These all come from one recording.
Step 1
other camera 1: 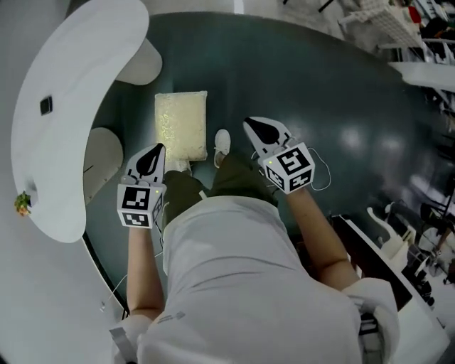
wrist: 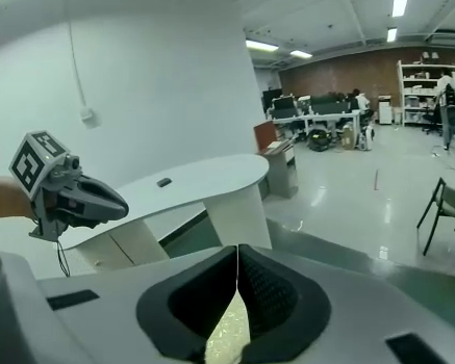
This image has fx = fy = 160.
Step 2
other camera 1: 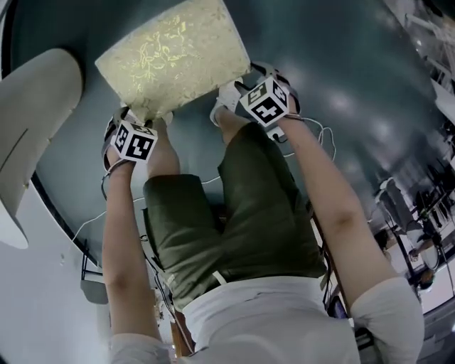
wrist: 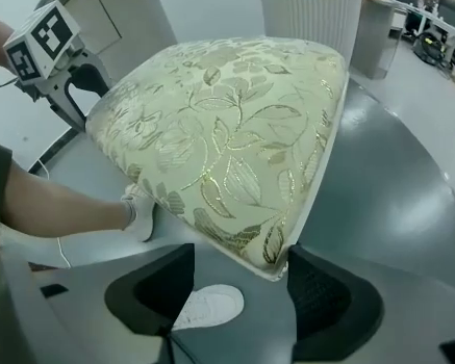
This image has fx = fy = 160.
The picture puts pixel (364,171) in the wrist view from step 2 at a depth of 0.4 m.
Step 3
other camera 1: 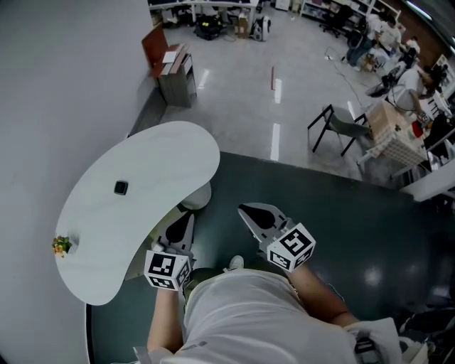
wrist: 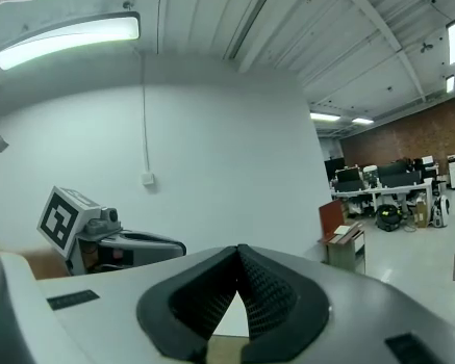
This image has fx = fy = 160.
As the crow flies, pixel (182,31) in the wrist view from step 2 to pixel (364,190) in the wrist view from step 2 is 1.3 m.
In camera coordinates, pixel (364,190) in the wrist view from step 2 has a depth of 0.4 m.
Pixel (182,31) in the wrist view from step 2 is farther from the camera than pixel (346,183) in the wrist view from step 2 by 0.3 m.
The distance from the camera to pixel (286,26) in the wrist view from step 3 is 1.1 m.
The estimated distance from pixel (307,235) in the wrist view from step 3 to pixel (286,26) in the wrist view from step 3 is 2.2 m.
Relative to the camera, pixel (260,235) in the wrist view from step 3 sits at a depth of 1.4 m.
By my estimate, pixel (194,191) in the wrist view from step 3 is 1.2 m from the camera.
